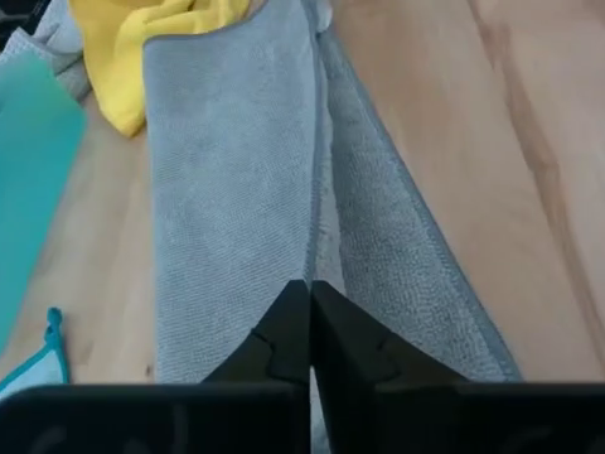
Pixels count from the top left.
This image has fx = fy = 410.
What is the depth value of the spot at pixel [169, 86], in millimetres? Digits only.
295
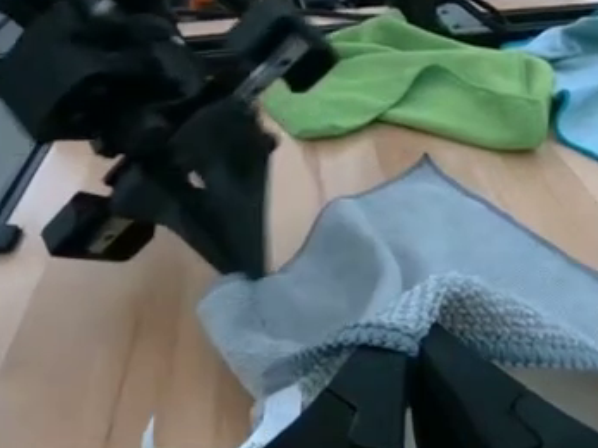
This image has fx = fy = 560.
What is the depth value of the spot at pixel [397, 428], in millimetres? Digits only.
63
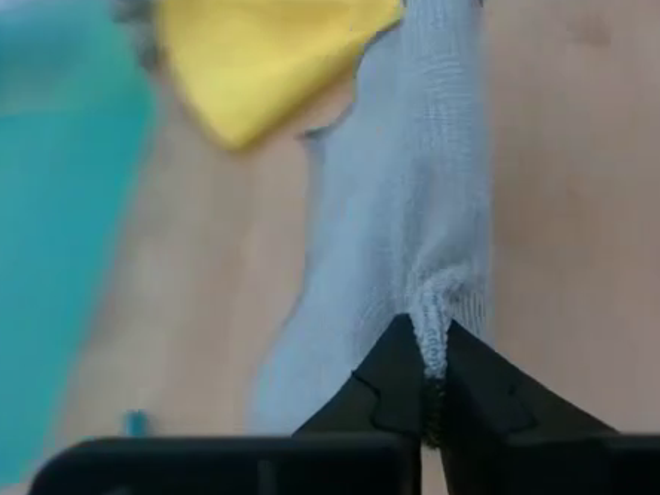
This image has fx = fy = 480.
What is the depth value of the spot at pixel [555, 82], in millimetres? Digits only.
238
